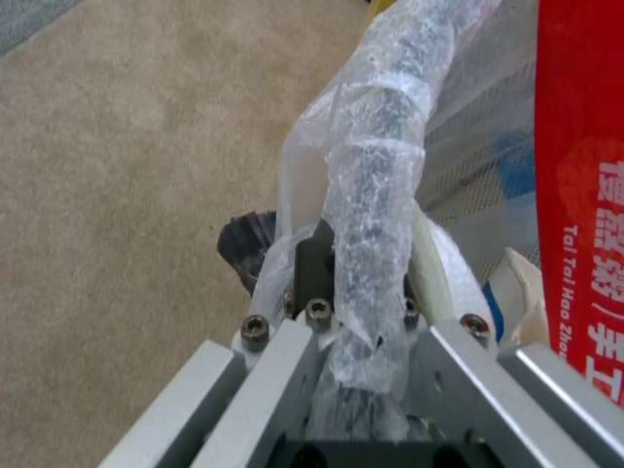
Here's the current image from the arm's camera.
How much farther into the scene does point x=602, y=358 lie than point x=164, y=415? 77 mm
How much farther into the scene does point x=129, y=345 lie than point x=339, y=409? 295 mm
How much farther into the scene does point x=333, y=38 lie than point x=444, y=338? 802 mm
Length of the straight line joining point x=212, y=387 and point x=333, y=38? 928 mm
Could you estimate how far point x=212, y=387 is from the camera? 76 mm
